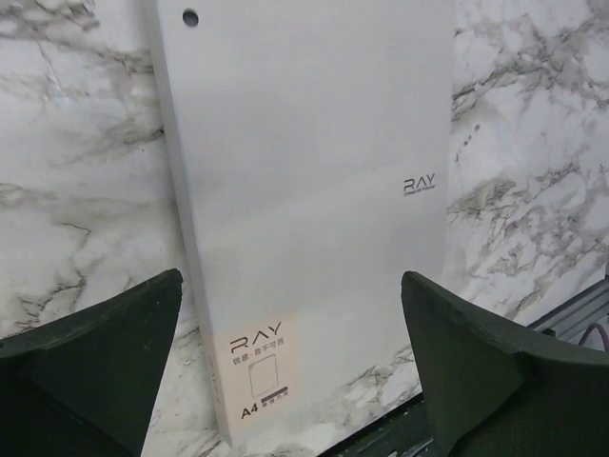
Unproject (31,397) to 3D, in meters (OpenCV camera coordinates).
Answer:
(-0.051, 0.031, 0.068)

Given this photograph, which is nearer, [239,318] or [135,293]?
[135,293]

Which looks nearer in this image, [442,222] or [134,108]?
[134,108]

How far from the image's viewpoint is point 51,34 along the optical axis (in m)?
0.17

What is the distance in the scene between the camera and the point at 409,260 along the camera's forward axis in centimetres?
33.9

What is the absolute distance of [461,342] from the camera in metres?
0.09

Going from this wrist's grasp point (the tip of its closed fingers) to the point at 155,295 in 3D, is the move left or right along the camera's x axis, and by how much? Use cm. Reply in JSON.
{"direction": "left", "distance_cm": 4.4}

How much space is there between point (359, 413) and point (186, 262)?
0.24 metres

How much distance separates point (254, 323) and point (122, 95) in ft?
0.51

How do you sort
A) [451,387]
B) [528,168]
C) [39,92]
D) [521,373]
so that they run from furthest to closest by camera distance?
1. [528,168]
2. [39,92]
3. [451,387]
4. [521,373]

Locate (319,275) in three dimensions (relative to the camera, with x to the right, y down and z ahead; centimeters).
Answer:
(0.9, 3.2, 27.9)

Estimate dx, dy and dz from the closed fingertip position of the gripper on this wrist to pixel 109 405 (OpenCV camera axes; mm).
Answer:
(-44, 25, -54)

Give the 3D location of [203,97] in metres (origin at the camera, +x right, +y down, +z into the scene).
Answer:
(-0.055, -0.071, 0.195)

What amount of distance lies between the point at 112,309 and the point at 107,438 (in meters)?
0.03

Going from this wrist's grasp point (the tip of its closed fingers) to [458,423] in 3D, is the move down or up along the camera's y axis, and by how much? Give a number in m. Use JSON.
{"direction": "down", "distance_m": 0.030}

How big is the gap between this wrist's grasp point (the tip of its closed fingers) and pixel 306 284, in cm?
12.5

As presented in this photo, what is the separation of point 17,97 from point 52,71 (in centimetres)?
1.9

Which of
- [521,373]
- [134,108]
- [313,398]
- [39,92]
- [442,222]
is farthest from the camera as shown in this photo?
[442,222]

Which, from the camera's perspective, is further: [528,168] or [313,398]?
[528,168]

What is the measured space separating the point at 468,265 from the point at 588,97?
0.26 m

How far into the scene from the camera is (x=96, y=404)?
0.09 m

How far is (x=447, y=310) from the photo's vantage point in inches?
3.98

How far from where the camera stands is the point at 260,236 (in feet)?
0.79

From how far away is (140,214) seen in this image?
0.21 metres

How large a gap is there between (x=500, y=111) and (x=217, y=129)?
29.1 cm

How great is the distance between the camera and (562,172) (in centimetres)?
45.7

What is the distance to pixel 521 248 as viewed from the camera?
0.45 metres
